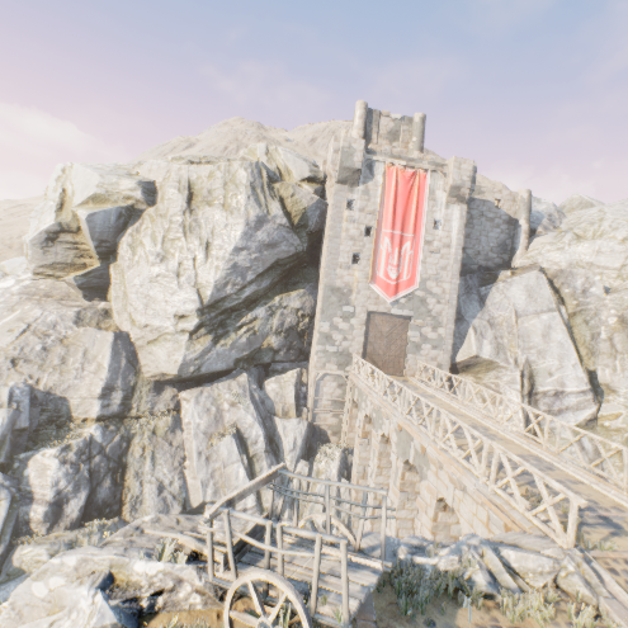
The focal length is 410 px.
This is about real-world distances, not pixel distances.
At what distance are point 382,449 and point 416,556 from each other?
1250cm

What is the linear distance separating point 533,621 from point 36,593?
7.04 meters

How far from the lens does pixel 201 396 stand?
79.1ft

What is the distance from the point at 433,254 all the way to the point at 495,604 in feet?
72.4

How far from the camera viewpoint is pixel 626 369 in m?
24.1

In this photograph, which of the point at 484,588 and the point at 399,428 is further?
the point at 399,428

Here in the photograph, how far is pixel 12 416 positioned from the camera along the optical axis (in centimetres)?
1990

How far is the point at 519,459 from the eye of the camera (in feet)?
31.0

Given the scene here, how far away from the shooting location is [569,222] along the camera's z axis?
101 ft

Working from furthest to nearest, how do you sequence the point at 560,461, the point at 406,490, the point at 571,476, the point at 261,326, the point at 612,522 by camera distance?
the point at 261,326 → the point at 406,490 → the point at 560,461 → the point at 571,476 → the point at 612,522

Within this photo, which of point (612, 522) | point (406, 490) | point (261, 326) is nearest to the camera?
point (612, 522)

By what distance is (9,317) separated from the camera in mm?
24745

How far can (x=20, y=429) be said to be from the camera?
2025cm

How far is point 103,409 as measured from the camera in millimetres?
22328

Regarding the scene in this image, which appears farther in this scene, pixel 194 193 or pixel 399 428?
pixel 194 193

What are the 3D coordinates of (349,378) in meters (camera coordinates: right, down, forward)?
(2.23, 3.89, 25.51)

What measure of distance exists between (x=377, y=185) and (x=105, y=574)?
2411cm

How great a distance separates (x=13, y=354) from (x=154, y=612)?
22.4 metres

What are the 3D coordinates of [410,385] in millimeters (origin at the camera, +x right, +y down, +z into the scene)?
(5667, 4045, 23990)

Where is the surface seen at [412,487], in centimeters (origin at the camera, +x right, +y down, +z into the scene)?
(401, 691, 1684)

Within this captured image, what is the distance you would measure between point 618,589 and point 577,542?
139 centimetres

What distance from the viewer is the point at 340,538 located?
15.5 ft
